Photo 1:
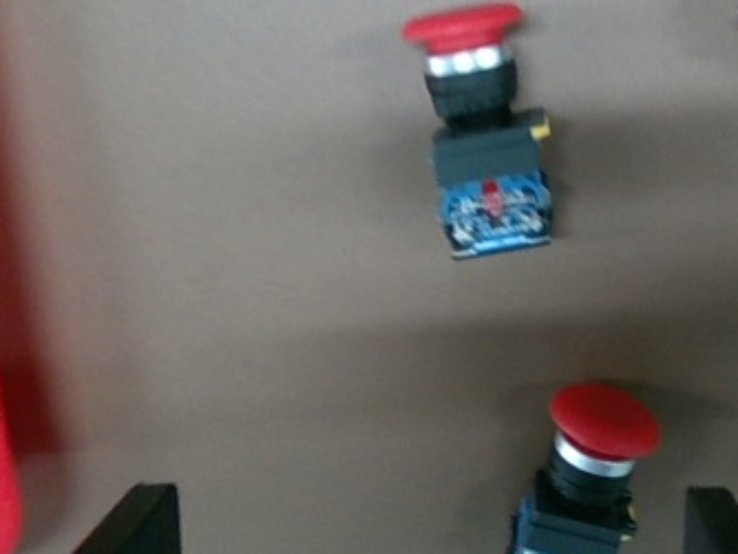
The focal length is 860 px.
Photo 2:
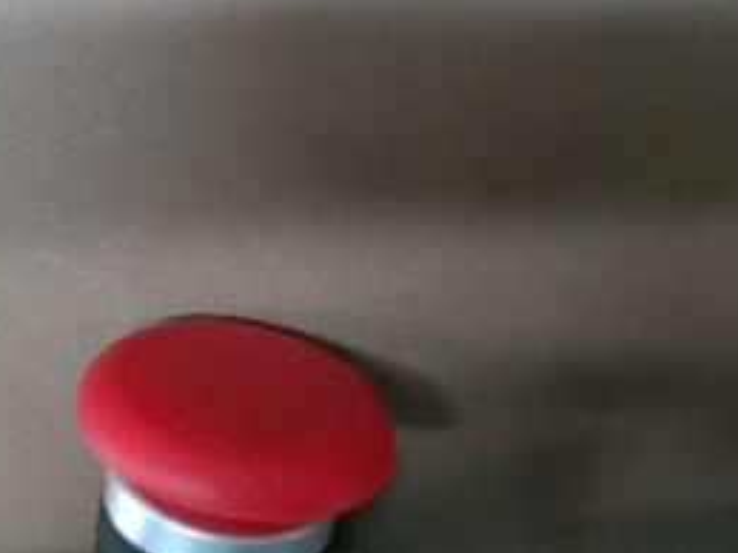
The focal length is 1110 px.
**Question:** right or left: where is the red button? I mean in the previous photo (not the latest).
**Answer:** right

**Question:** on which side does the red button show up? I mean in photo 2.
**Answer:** left

